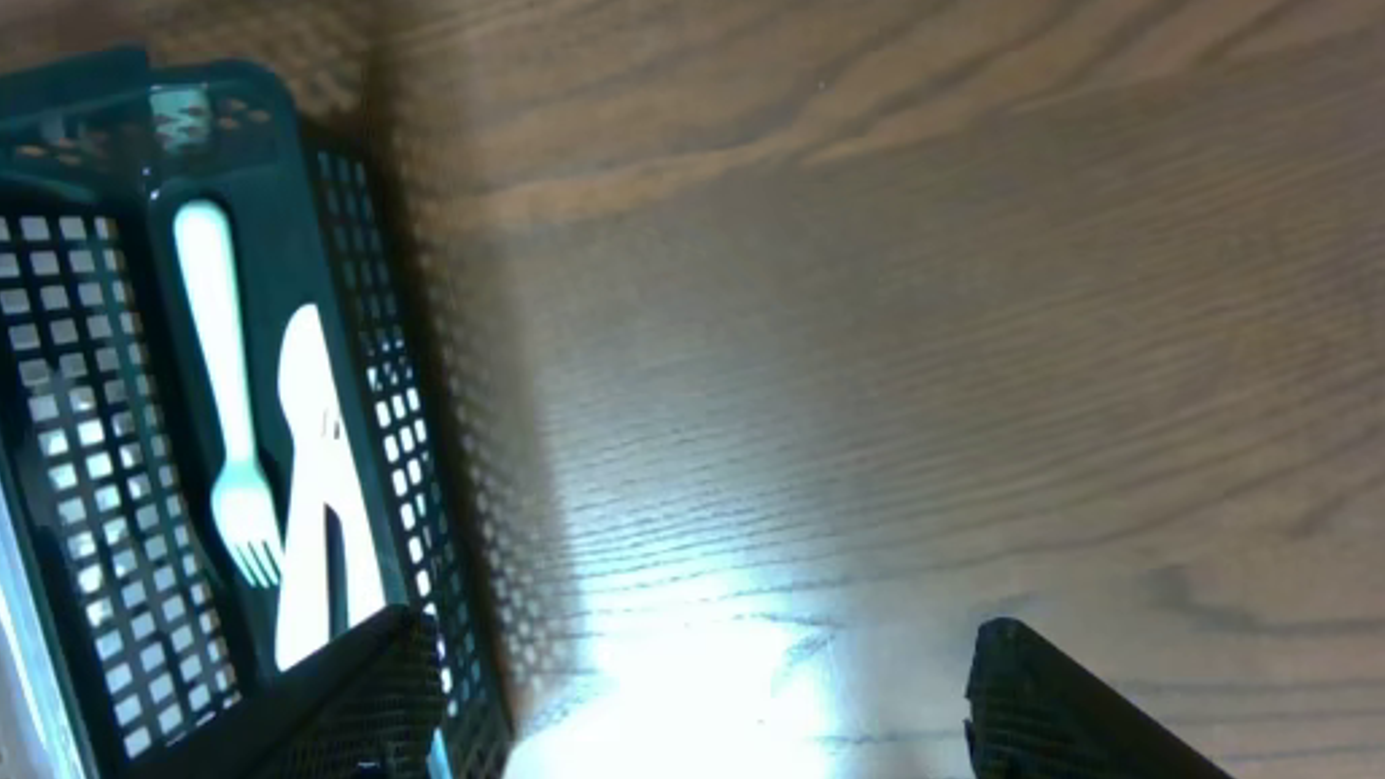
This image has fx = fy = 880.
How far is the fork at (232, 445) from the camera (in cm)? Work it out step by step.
Actual span ≈ 15.5 cm
Opposite edges: (194, 204), (255, 585)
Span in pixels = sqrt((255 - 194)^2 + (585 - 204)^2) = 386 px
Depth = focal length * actual span / span in pixels = 880 * 15.5 / 386 = 35.3 cm
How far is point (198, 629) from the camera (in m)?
0.345
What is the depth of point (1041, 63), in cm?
31.3
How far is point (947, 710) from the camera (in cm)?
35.0
